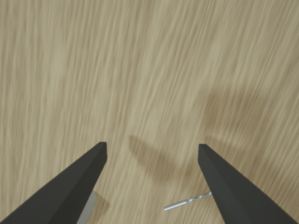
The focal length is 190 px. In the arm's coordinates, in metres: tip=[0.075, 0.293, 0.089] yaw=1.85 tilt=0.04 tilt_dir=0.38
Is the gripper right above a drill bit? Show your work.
Drill bit: pixel (186, 201)
Where the gripper would land: (152, 130)
Gap right in the image ≈ 0.035 m
Gap up in the image ≈ -0.077 m
Image right, in the arm's axes = (cos(yaw), sin(yaw)) = (cos(1.85), sin(1.85)) = (-0.276, 0.961)
Image up, in the arm's axes = (-sin(yaw), cos(yaw)) = (-0.961, -0.276)
Move = gap right × image right + gap up × image up = 0.035 × (-0.276, 0.961) + (-0.077) × (-0.961, -0.276) = (0.064, 0.055) m
Goal = tip + move = (0.075, 0.293) + (0.064, 0.055) = (0.139, 0.348) m
Distance to move = √(0.064² + 0.055²) = 0.084 m
Lined up (within 0.02 m)? 0.084 ≥ 0.02, so no
